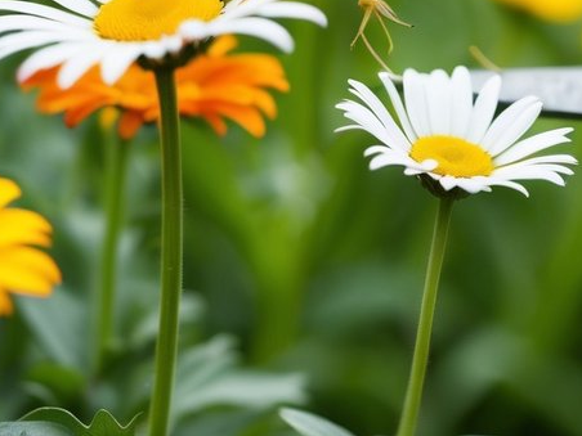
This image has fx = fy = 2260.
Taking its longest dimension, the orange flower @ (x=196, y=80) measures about 2.3 inches.
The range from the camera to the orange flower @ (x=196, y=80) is 19.5 inches.
